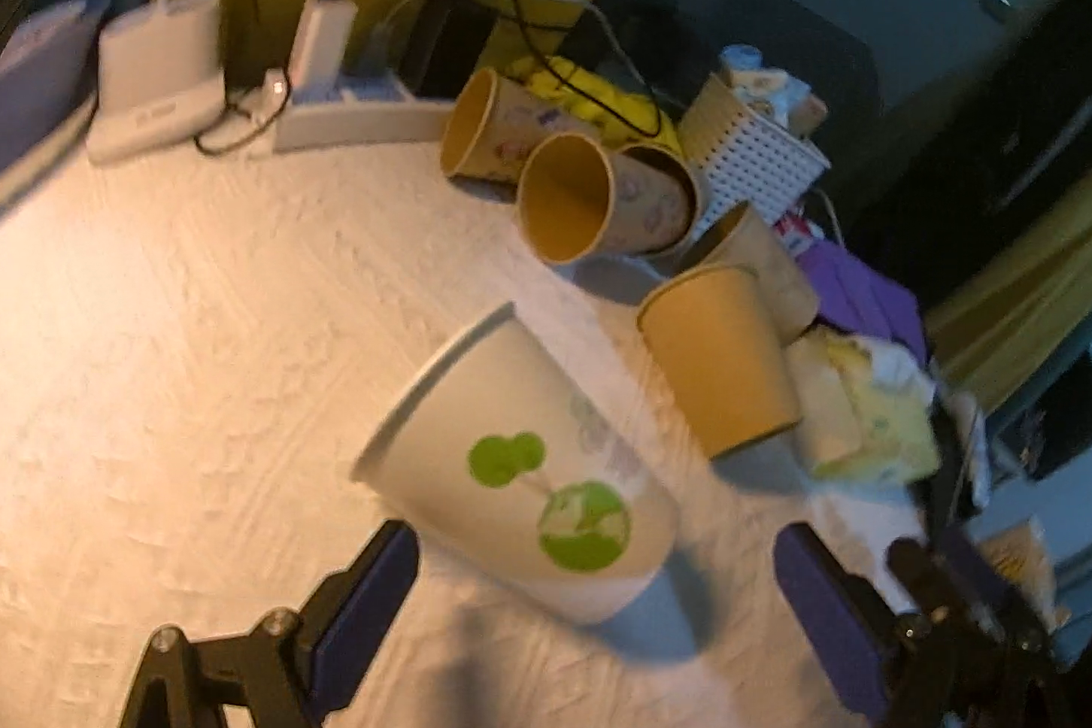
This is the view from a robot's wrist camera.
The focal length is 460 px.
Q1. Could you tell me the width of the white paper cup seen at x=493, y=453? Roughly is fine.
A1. Around 54 mm.

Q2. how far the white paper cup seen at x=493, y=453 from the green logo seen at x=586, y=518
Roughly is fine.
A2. Around 29 mm.

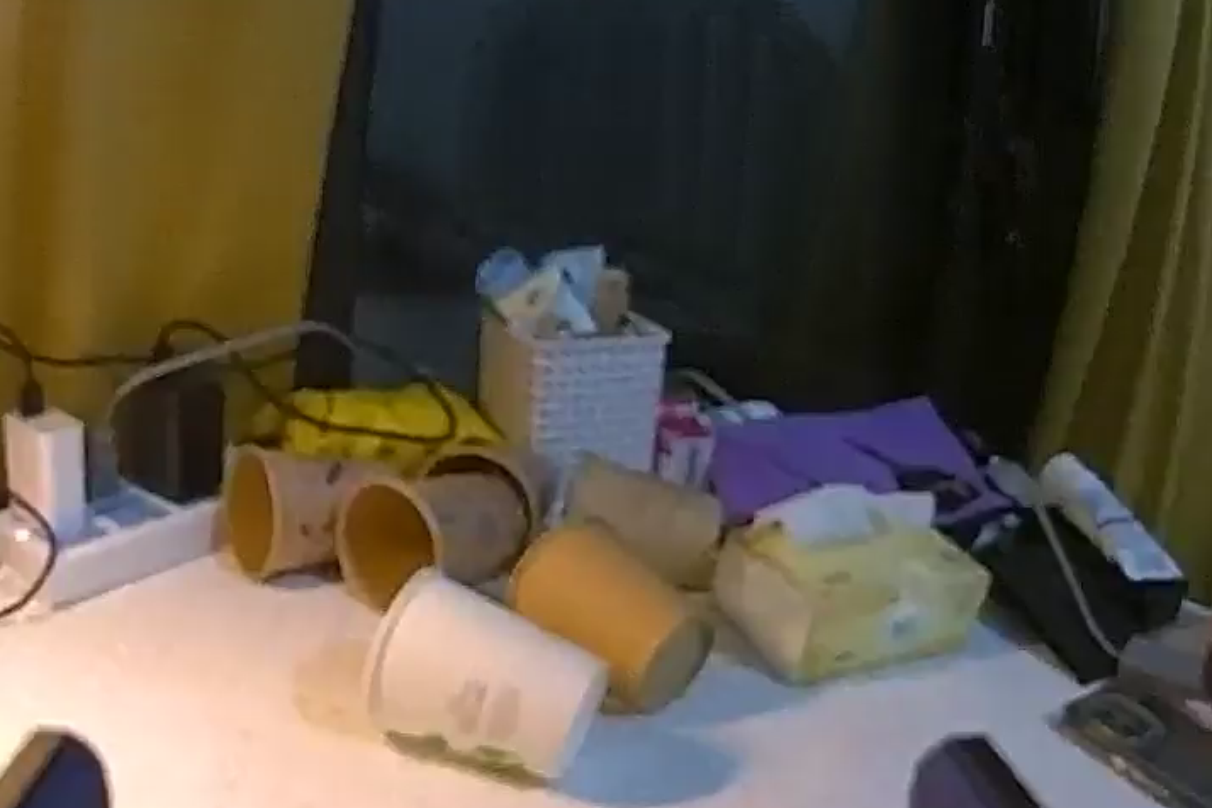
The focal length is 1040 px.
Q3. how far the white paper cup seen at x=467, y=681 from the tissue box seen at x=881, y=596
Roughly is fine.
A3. Around 225 mm.

